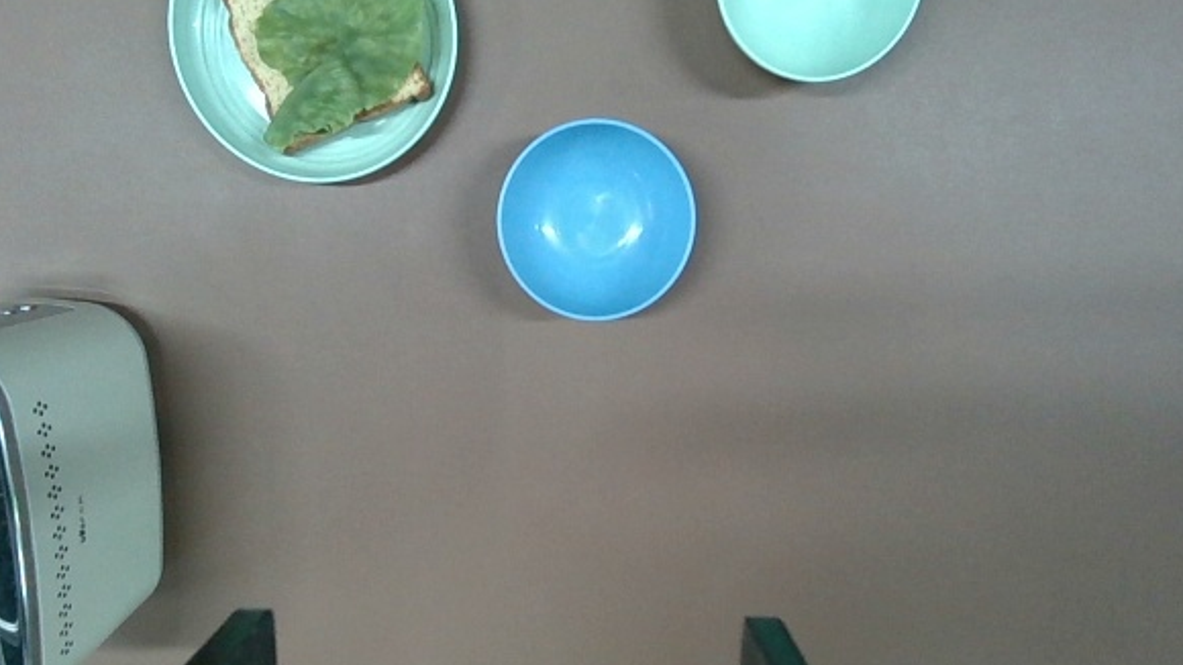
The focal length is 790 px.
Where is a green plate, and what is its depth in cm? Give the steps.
Pixel: (223, 96)
Edge pixels: (170, 30), (457, 30)
Size in the image = 457 - 170 = 287 px
Physical size: about 19.8 cm
Depth = focal length * physical size / size in the image = 790 * 19.8 / 287 = 54.5 cm
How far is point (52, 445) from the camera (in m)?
0.48
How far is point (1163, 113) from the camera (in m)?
0.57
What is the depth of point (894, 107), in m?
0.57
